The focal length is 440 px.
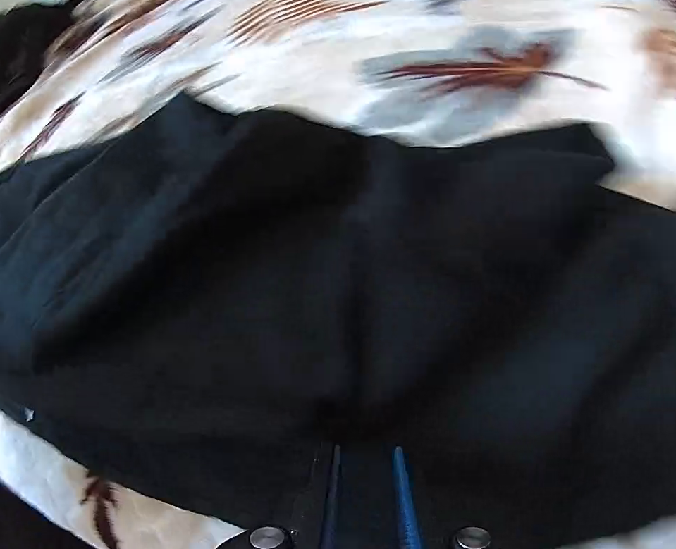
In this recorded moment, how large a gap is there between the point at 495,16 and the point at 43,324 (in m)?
0.36

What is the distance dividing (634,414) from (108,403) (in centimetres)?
20.3

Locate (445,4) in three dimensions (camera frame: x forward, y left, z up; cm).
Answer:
(30.6, -8.5, 23.1)

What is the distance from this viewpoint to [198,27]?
425mm

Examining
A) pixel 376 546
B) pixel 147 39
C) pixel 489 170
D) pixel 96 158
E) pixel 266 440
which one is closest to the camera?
pixel 376 546

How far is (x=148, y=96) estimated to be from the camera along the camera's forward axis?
0.35 m

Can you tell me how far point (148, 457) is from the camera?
0.15 m

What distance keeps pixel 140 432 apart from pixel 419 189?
0.15 metres

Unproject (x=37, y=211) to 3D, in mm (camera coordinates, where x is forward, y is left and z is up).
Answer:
(245, 207, 51)

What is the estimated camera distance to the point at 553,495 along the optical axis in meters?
0.11

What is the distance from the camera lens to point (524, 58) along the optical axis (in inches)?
9.33

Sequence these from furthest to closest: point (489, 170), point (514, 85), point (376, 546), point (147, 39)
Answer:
point (147, 39)
point (514, 85)
point (489, 170)
point (376, 546)

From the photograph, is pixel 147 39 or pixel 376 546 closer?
pixel 376 546

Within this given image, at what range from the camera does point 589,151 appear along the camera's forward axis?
16.7cm

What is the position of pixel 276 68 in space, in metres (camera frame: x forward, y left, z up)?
(0.304, 0.048, 0.159)

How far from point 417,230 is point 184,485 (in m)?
0.13

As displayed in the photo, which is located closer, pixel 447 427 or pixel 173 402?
pixel 447 427

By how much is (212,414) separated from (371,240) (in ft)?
0.29

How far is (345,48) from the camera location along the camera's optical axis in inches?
11.59

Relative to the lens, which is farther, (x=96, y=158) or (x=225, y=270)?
(x=96, y=158)

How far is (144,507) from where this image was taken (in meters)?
0.15

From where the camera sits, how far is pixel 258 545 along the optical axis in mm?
66

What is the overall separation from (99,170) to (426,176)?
19.9cm
